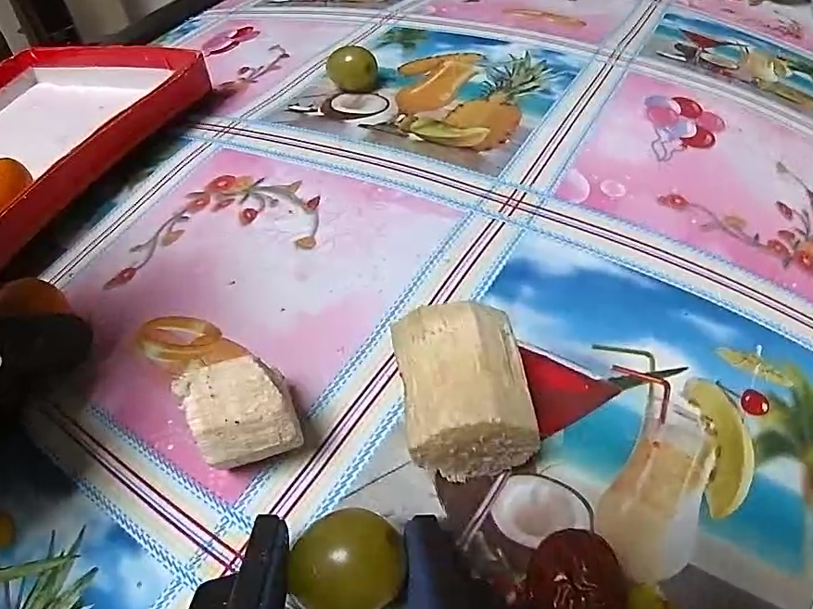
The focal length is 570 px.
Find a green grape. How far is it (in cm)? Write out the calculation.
Location: (349, 566)
Opposite edges: (309, 527), (386, 605)
Apparent size = √((386 − 309)² + (605 − 527)²) = 110 px
Physical size ≈ 2.3 cm
Distance = focal length × physical size / apparent size = 570 × 2.3 / 110 = 11.9 cm
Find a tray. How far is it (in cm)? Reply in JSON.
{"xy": [66, 110], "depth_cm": 30.0}
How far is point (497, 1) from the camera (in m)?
0.314
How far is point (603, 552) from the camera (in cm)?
10.6
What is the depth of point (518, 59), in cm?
25.5
